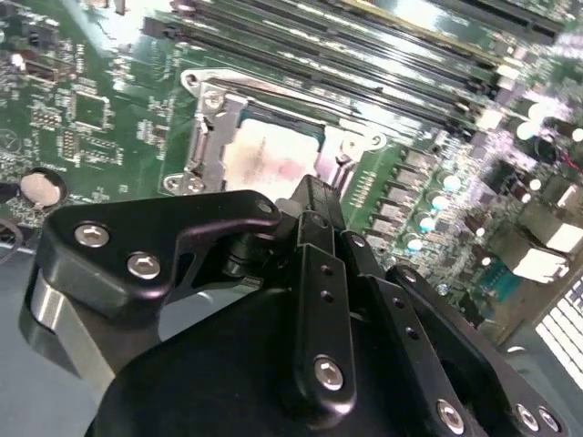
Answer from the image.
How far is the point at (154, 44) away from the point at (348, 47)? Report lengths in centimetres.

Roughly 8.8 cm in a straight line.

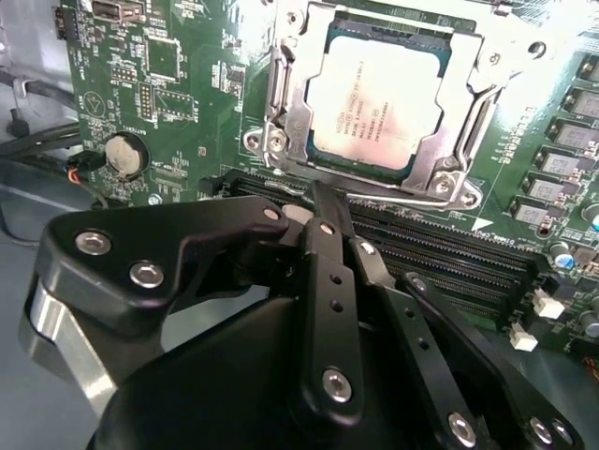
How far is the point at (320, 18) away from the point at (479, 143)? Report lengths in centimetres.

Roughly 7.3 cm in a straight line.

